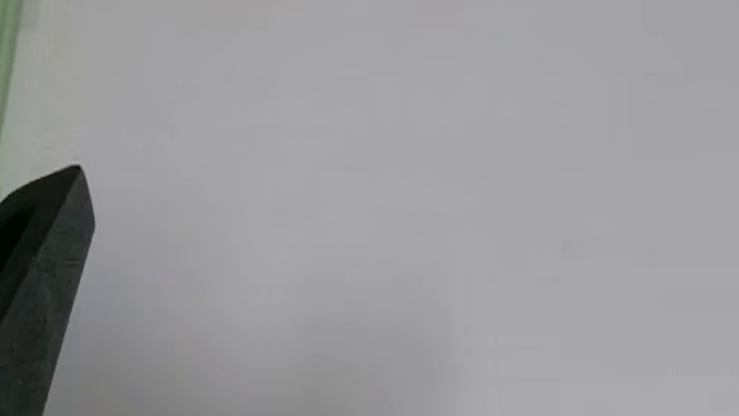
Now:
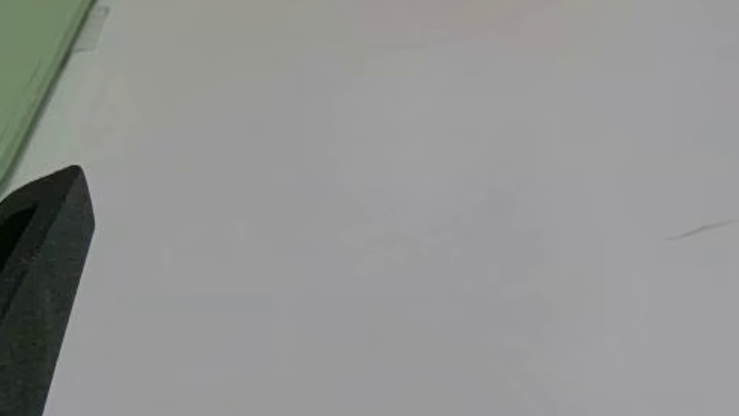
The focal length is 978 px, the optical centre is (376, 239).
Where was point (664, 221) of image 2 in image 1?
[536, 234]
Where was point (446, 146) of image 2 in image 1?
[363, 150]
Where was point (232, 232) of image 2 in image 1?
[186, 252]
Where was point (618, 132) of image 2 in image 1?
[510, 131]
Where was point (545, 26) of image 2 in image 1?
out of view
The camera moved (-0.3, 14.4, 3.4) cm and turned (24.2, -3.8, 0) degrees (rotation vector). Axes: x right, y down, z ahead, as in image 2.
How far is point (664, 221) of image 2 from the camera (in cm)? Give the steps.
In image 1: (536, 234)
Lens distortion: small
With the camera's turn undone = (536, 234) rotated by (-24.2, 3.8, 0) degrees = (623, 676)
Parallax in y = 676 - 221 = 455 px
Pixels from centre = 676 - 239 = 437 px
Depth = (focal length * move down - pixels from centre * move ahead) / parallax = (978 * 14.4 - 437 * 3.4) / 455 = (14083.2 - 1485.8) / 455 = 12597.4 / 455 = 27.7 cm
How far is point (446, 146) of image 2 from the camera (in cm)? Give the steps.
In image 1: (363, 150)
Lens distortion: small
With the camera's turn undone = (363, 150) rotated by (-24.2, 3.8, 0) degrees = (430, 576)
Parallax in y = 576 - 146 = 430 px
Pixels from centre = 576 - 239 = 337 px
Depth = (focal length * move down - pixels from centre * move ahead) / parallax = (978 * 14.4 - 337 * 3.4) / 430 = (14083.2 - 1145.8) / 430 = 12937.4 / 430 = 30.1 cm
